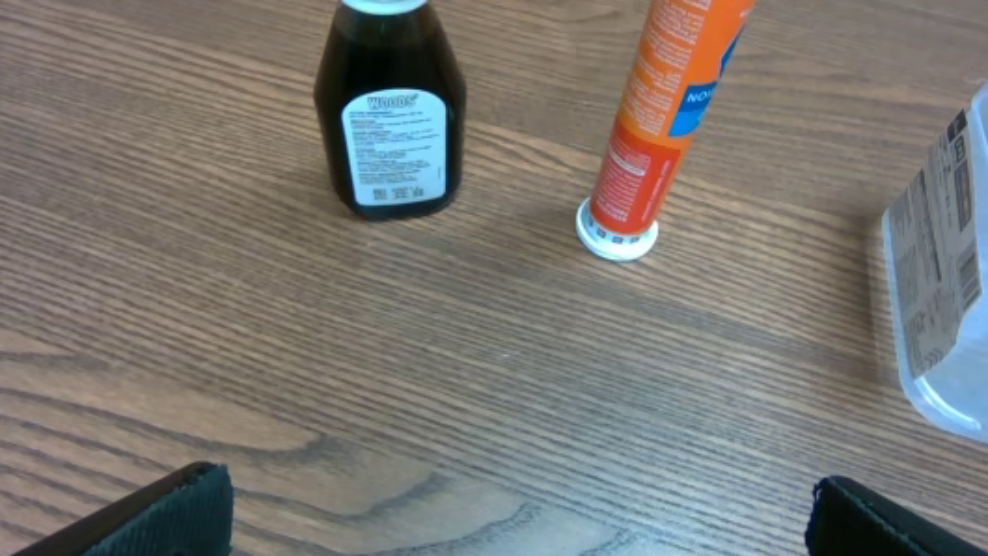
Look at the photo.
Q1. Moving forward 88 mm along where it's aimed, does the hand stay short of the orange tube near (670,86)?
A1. yep

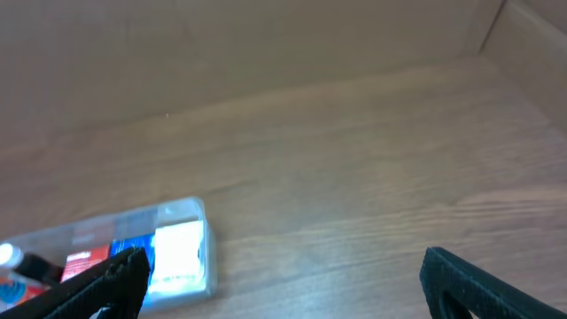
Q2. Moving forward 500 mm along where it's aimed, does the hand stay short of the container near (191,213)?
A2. nope

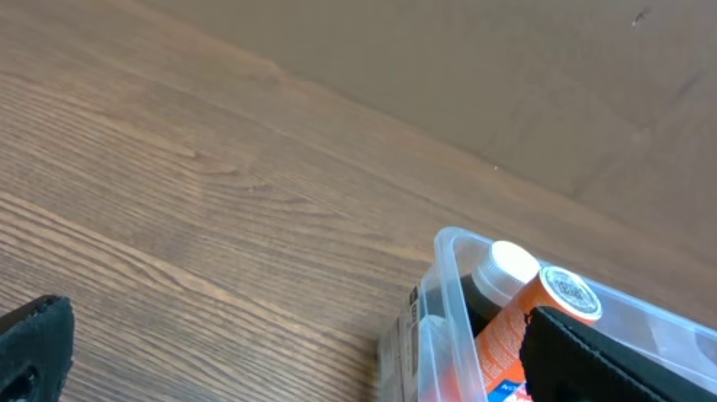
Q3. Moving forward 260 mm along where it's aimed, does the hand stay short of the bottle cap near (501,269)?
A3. nope

